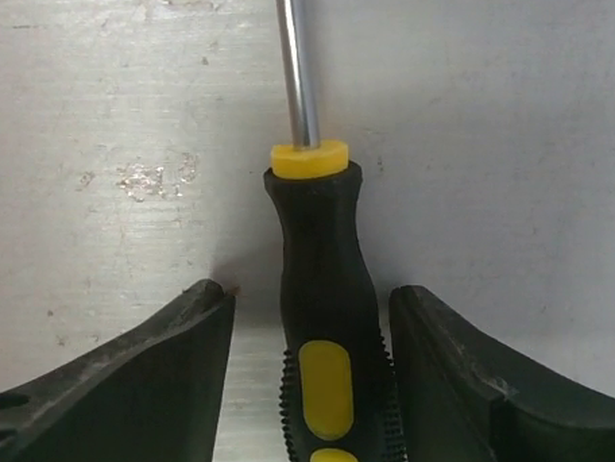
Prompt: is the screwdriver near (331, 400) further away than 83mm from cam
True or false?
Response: True

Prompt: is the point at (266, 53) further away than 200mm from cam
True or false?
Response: False

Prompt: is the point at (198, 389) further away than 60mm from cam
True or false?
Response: True

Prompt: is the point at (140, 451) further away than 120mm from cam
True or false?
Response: False

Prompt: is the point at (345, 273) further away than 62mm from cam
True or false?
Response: True

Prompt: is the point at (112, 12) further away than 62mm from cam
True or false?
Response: True

